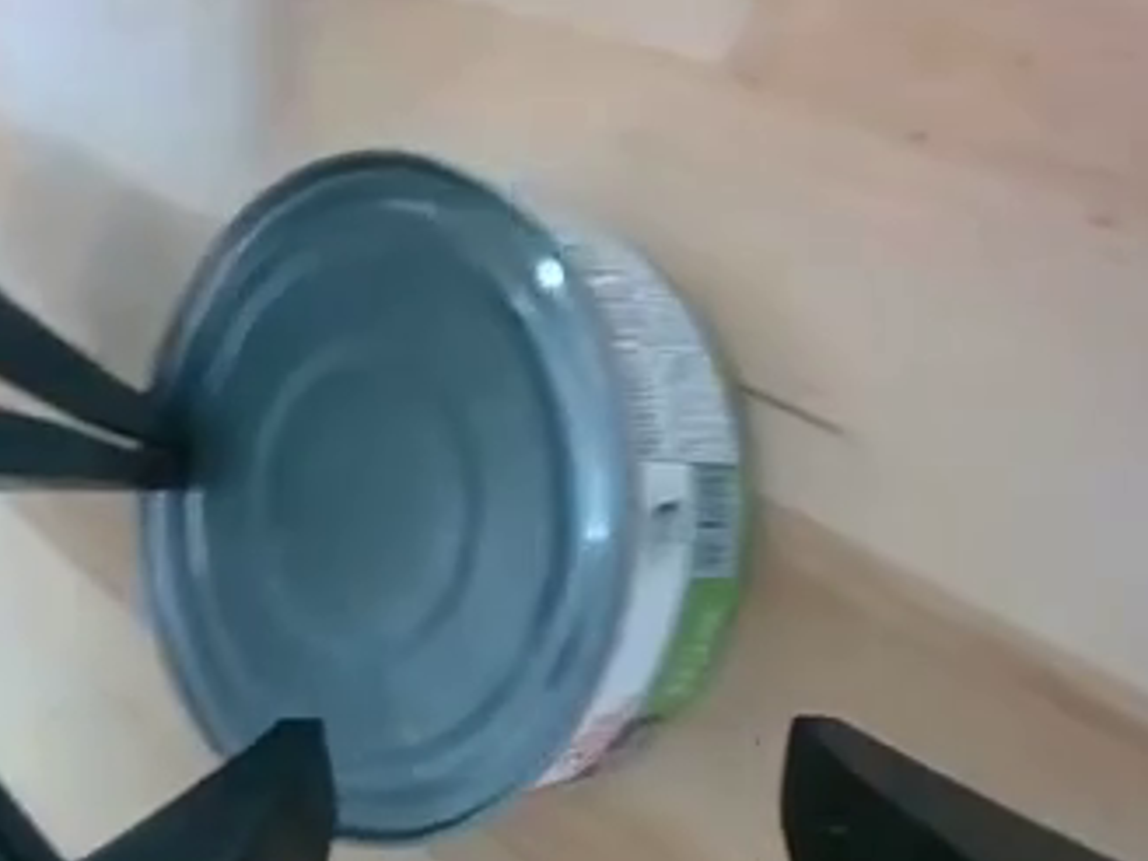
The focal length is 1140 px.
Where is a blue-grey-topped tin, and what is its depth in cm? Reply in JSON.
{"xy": [404, 568], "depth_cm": 14.0}
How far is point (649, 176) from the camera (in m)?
0.15
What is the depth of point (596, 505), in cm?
12.2
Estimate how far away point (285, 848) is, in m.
0.08
